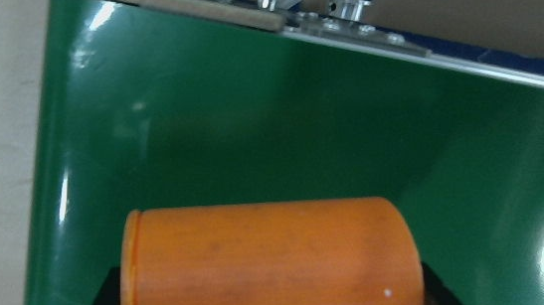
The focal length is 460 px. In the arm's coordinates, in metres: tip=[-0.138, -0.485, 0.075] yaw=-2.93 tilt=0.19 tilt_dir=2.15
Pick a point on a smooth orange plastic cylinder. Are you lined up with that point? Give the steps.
Smooth orange plastic cylinder: pixel (303, 274)
Going straight down, the gripper lands at: (257, 246)
Offset right in the picture: about 0.006 m
Offset up in the picture: about 0.023 m (measured parallel to the ground, though from here the point appears below the landing spot)
Picture right, in the arm's axes = (cos(yaw), sin(yaw)) = (cos(-2.93), sin(-2.93)) = (-0.978, -0.210)
Picture up, in the arm's axes = (-sin(yaw), cos(yaw)) = (0.210, -0.978)
Move = offset right * picture right + offset up * picture up = 0.006 * (-0.978, -0.210) + 0.023 * (0.210, -0.978) = (-0.001, -0.024) m
New position = tip + move = (-0.138, -0.485) + (-0.001, -0.024) = (-0.139, -0.509) m
Length of the move = sqrt((-0.001)^2 + (-0.024)^2) = 0.024 m
Lined up (within 0.02 m)? 0.024 >= 0.02, so no
